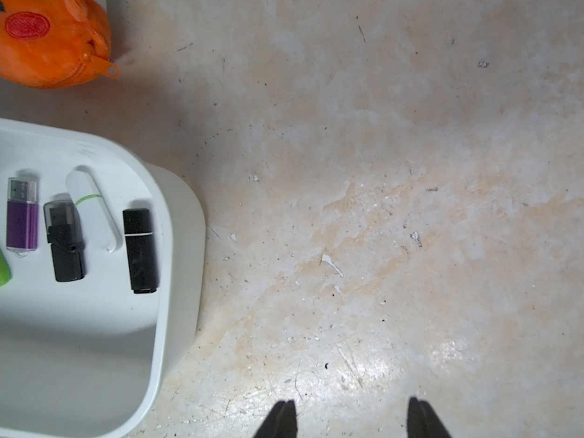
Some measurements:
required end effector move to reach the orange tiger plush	Left by 171 millimeters, up by 111 millimeters, forward by 141 millimeters.
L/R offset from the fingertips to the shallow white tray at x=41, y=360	Left by 214 millimeters.
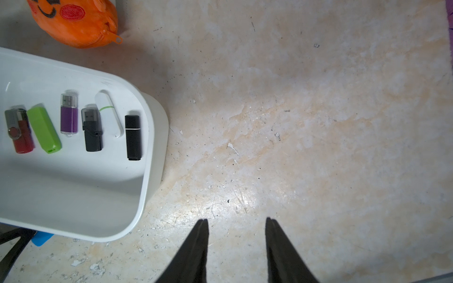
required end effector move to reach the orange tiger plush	Left by 156 millimeters, up by 115 millimeters, forward by 133 millimeters.
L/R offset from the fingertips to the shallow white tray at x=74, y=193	Left by 212 millimeters.
